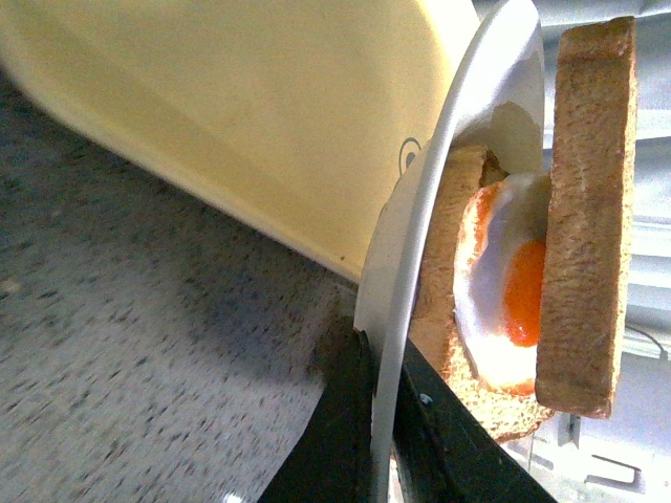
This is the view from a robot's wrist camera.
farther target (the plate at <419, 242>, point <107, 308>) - point <107, 308>
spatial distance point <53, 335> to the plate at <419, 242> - 0.10m
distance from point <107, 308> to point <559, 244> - 0.13m
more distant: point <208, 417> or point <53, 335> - point <208, 417>
